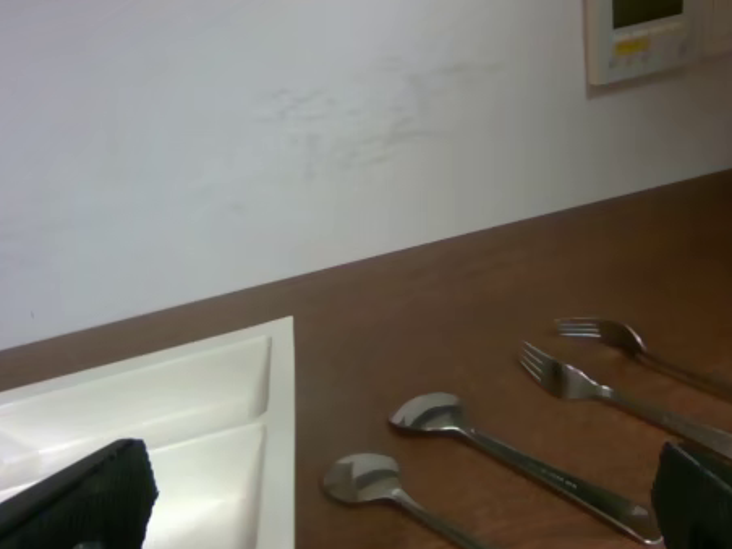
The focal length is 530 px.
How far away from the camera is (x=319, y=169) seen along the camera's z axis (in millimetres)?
596

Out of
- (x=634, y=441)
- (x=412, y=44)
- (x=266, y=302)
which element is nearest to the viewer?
(x=634, y=441)

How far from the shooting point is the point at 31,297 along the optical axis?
61.9 centimetres

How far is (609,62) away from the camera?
574mm

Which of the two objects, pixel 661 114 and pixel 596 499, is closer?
pixel 596 499

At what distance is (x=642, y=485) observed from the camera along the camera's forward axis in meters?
0.280

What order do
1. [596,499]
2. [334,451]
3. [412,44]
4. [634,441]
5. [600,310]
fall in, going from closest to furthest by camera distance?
1. [596,499]
2. [634,441]
3. [334,451]
4. [600,310]
5. [412,44]

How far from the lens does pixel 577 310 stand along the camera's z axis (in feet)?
1.463

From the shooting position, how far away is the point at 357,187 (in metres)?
0.609

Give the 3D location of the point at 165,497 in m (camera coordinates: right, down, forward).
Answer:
(-0.125, 0.141, 0.338)

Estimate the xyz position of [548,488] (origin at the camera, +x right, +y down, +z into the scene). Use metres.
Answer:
(0.104, 0.122, 0.294)

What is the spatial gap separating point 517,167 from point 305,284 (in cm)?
28.8

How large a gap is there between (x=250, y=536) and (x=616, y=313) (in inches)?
12.78

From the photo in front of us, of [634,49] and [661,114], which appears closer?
[634,49]

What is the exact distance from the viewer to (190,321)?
1.956 ft

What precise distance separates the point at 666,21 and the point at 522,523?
565 millimetres

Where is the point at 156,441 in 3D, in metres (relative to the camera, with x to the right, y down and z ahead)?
(-0.160, 0.128, 0.411)

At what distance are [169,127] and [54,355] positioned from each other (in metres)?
0.279

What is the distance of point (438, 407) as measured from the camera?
0.367 metres

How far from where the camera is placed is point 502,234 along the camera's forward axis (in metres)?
0.620

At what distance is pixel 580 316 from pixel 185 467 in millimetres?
319

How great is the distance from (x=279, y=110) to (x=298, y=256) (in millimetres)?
169

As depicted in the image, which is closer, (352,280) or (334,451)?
(334,451)
